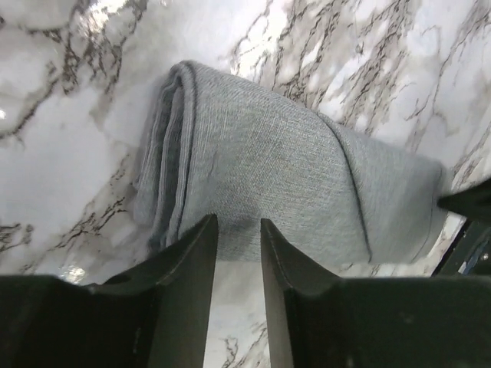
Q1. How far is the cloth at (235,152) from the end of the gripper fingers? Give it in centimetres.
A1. 3.6 centimetres

